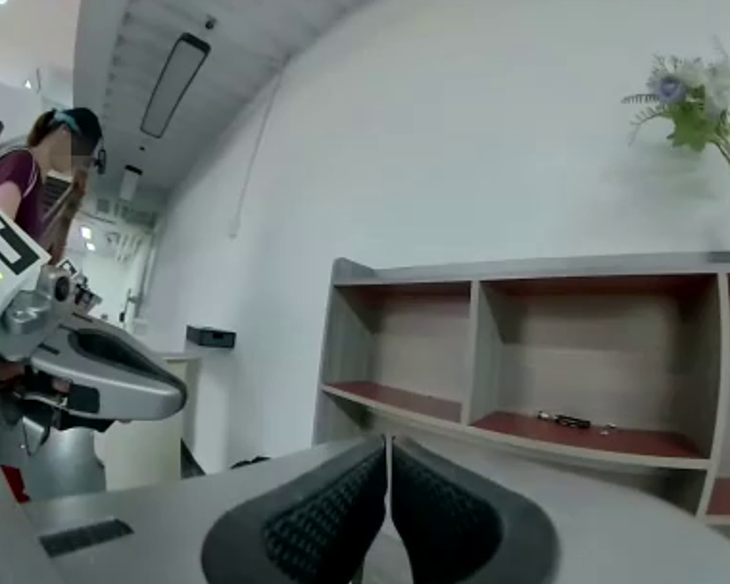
### For this image, determine the depth of pixel 283,243. Answer in metres.
1.26

### 0.3 m: is pixel 511,127 farther than that from the camera? Answer yes or no.
Yes

### Pixel 131,135 is further than pixel 375,206 by how much (metres)?
2.06

### Which of pixel 517,112 and pixel 193,273 is at the greater distance from the camera?
pixel 193,273

### Tell me how far it is between pixel 517,112 and pixel 196,221. Answer in metres.
2.74

### the depth at pixel 196,221 (metres)?
2.50

